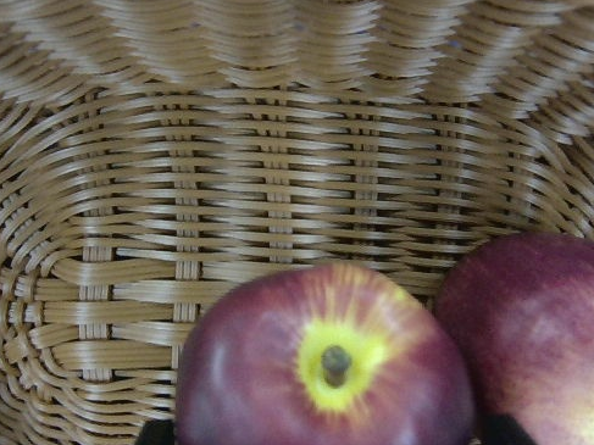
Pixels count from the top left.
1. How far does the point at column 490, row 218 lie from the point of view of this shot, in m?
About 0.218 m from the camera.
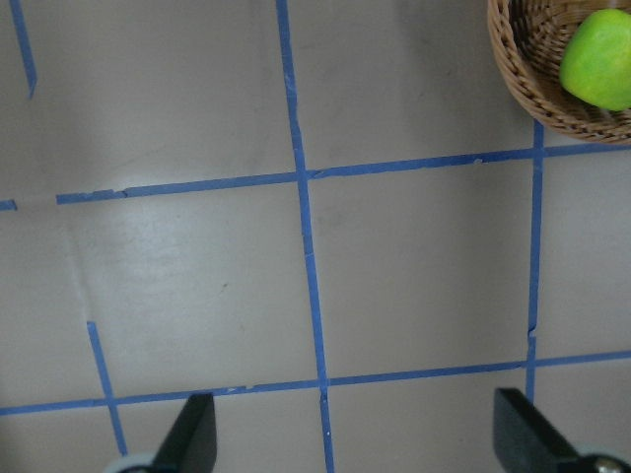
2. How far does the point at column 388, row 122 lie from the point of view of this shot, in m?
About 0.442 m from the camera.
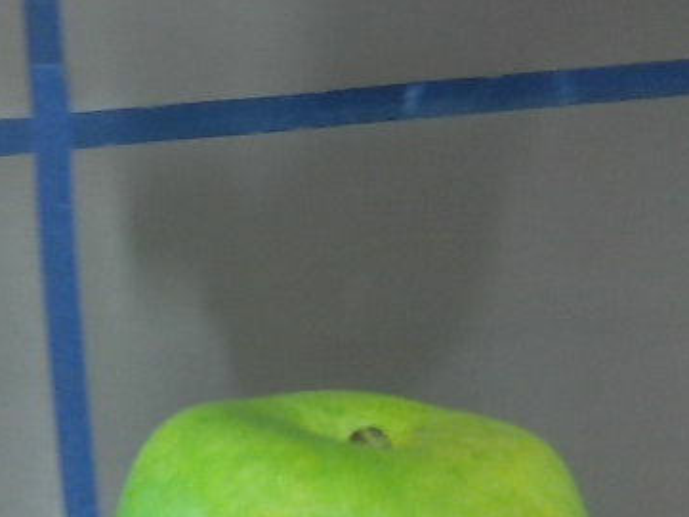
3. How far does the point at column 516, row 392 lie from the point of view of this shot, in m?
About 0.265 m from the camera.
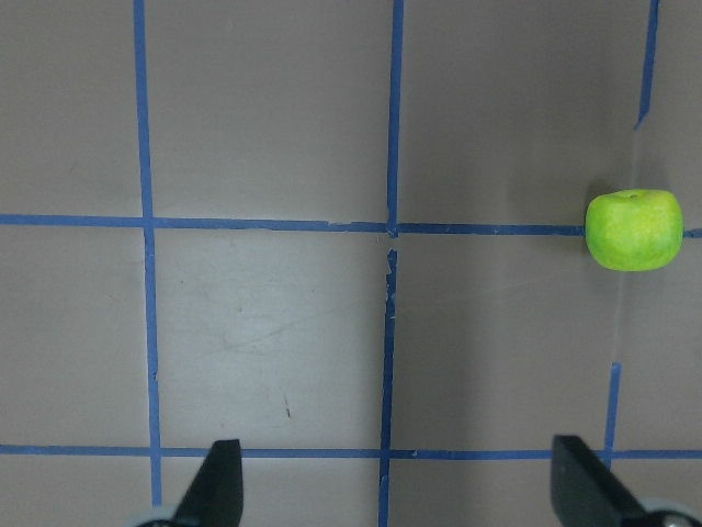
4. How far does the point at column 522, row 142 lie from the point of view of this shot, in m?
About 0.494 m from the camera.
